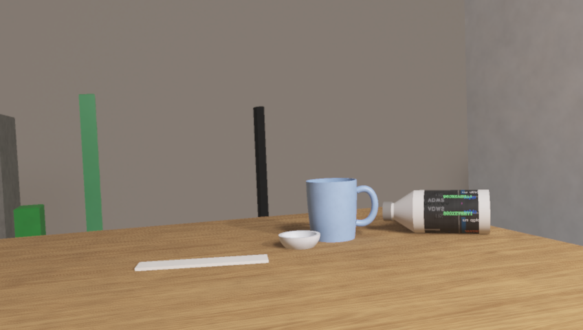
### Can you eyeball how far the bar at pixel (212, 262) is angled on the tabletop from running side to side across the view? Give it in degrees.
around 6°

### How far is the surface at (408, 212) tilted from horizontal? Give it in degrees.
around 85°

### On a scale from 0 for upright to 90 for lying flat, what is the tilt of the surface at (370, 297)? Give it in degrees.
around 90°

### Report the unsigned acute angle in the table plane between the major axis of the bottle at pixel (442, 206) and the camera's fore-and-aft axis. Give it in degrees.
around 73°

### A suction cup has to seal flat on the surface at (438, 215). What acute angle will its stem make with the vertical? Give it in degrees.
around 88°

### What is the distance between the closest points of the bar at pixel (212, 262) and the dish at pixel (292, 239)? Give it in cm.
around 5 cm

